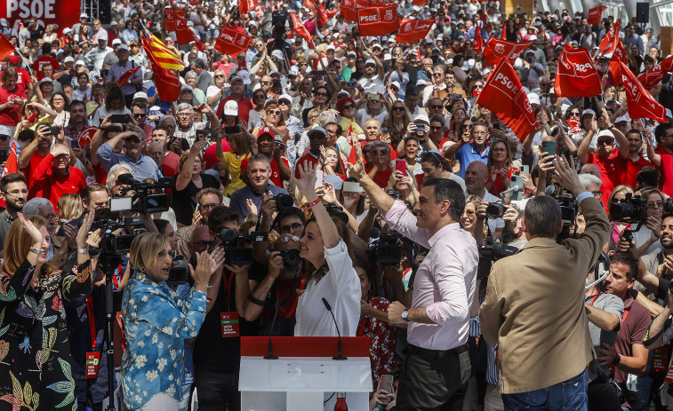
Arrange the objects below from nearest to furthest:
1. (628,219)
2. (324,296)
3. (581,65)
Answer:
(324,296)
(628,219)
(581,65)

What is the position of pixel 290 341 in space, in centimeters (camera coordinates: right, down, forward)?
(-24, 70, 482)

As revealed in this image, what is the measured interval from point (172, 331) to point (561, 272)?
7.48 feet

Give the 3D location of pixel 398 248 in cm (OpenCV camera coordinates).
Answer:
(38, 26, 576)

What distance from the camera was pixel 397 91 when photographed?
52.2ft

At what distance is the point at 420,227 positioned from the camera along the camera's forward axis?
577 centimetres

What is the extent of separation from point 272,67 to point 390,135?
17.0 feet

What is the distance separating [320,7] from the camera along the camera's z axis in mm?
24828

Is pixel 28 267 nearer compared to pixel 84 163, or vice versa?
pixel 28 267

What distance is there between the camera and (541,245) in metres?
5.20

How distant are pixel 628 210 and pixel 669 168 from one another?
16.0ft

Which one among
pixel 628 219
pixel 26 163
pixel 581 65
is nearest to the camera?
pixel 628 219

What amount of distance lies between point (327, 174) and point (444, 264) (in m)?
4.40

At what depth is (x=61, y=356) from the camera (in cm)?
630

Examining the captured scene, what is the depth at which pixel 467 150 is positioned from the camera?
10859 millimetres

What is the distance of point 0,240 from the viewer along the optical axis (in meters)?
8.09

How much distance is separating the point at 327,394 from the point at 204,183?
16.7ft

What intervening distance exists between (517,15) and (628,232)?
2336 cm

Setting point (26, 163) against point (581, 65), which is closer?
point (26, 163)

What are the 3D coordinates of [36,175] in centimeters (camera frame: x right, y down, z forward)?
(-307, -31, 961)

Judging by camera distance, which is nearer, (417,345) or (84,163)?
(417,345)

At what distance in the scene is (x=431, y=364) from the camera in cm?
548

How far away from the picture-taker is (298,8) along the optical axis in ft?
98.0
